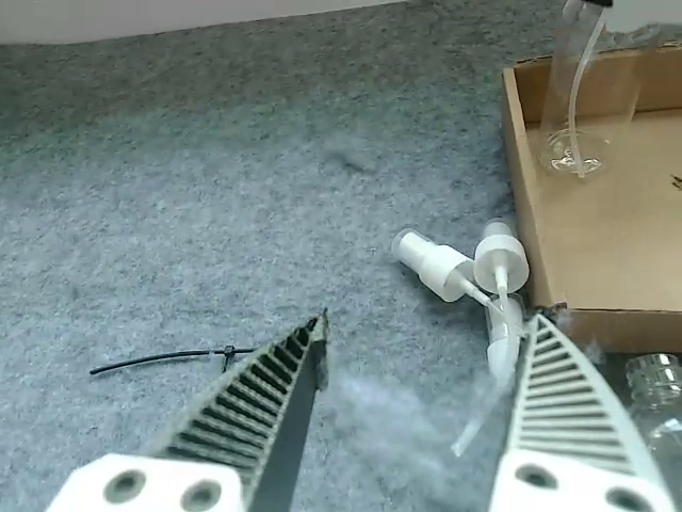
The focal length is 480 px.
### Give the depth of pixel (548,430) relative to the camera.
Around 8.8 centimetres

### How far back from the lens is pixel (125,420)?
Around 23.5 centimetres

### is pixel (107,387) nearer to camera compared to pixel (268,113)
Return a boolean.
True

